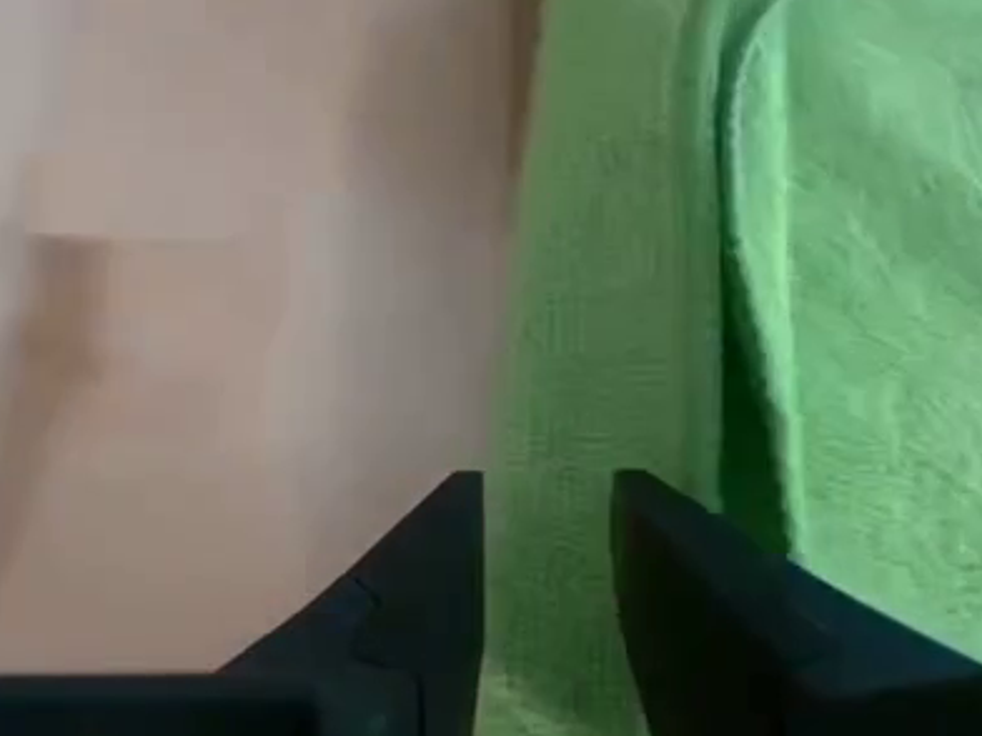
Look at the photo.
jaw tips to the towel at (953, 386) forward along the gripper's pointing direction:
1.3 in
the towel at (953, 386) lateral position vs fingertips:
2.8 in to the right
